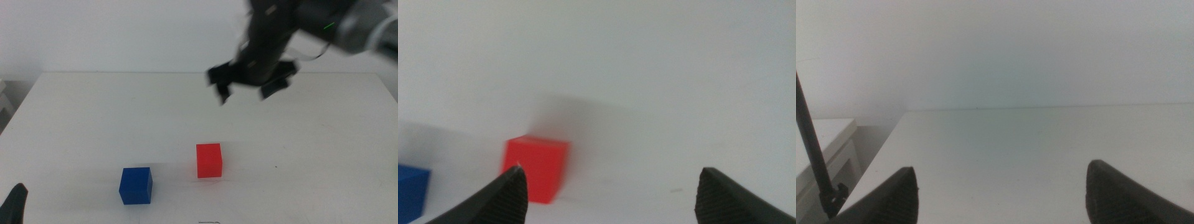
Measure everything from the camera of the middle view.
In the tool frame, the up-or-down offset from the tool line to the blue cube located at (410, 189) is 9.3 centimetres down.
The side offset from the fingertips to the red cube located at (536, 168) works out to 5.3 centimetres to the left.
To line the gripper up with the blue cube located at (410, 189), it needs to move 18.6 centimetres to the left.
